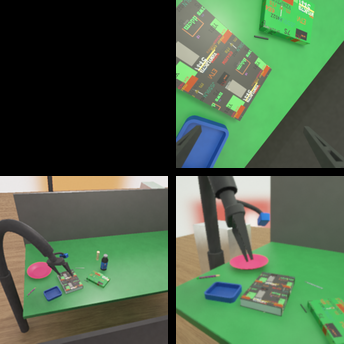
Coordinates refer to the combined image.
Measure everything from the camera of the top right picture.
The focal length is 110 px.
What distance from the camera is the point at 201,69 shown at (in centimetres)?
17.4

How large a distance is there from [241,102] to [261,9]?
0.207 m

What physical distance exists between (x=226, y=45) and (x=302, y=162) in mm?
537

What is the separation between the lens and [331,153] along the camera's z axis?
81mm

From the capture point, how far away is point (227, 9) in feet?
0.691

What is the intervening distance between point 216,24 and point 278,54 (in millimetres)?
158

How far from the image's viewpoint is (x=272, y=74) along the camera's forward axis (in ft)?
0.900

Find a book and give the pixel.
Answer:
[204, 60]

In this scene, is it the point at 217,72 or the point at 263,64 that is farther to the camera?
the point at 263,64

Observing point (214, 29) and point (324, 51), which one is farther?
point (324, 51)

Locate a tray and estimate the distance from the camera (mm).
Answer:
(205, 142), 208 mm

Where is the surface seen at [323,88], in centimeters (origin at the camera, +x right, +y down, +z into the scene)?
(39.0, 2.6, 70.0)

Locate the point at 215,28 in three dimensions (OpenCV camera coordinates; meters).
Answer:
(-0.075, -0.094, 0.179)

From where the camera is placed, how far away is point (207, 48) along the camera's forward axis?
0.175m

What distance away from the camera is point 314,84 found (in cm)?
77.1

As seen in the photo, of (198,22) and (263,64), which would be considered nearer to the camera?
(198,22)

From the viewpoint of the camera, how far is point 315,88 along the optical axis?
736 mm

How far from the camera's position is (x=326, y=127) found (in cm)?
51.5

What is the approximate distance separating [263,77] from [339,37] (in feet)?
1.162

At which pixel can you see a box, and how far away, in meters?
(288, 19), 0.258 meters
